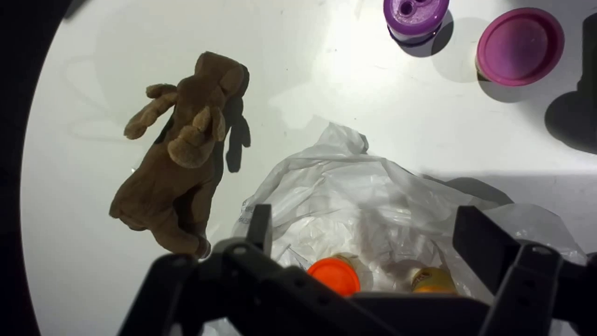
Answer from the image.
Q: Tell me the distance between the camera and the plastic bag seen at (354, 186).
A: It's 31.0 cm away.
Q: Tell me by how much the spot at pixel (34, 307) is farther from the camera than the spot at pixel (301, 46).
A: The gap is 20.7 cm.
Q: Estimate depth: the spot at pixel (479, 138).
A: Looks like 29.7 cm.
